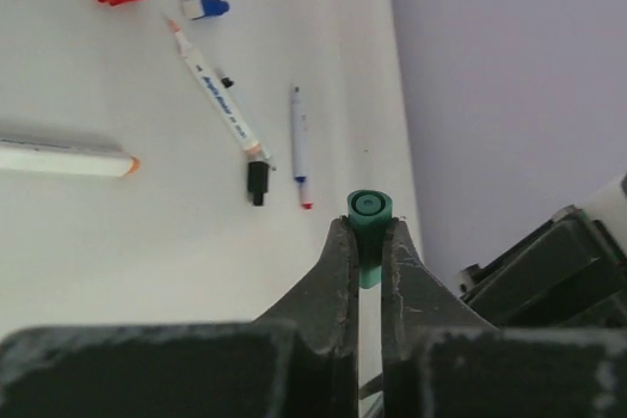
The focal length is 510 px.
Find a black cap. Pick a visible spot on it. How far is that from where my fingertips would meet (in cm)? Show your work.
Where the fingertips would meet: at (373, 233), depth ≈ 14.9 cm
Black cap: at (258, 170), depth ≈ 39.2 cm
Forward = object depth − fingertip depth = 39.2 − 14.9 = 24.3 cm
Right of the fingertips ≈ -9.0 cm
Down from the fingertips ≈ -1.9 cm
Straight-line distance = √(forward² + right² + down²) = √(24.3² + (-9.0)² + (-1.9)²) = 26.0 cm
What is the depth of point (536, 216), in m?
0.778
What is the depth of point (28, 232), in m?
0.231
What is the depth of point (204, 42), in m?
0.361
